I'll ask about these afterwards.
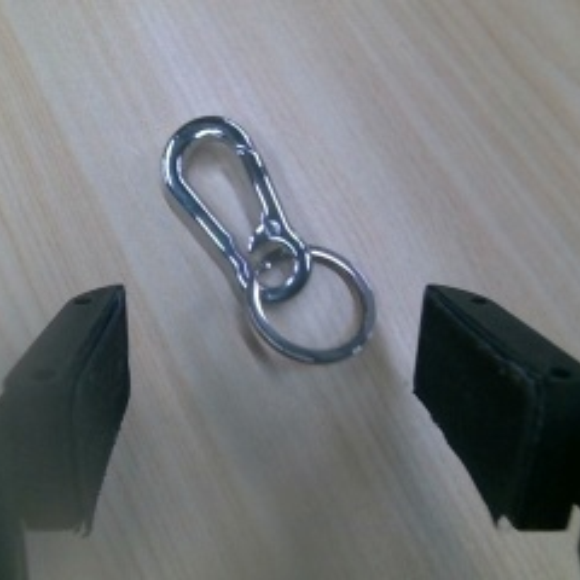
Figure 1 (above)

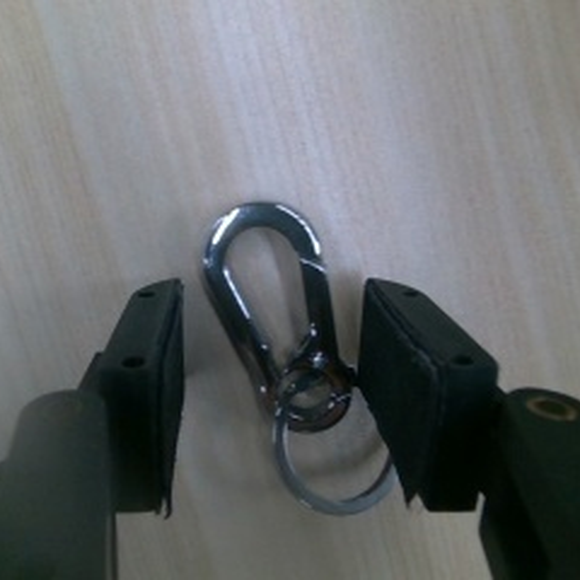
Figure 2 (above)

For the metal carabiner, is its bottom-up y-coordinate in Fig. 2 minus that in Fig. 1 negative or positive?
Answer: negative
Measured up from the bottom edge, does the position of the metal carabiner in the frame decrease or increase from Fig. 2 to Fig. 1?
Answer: increase
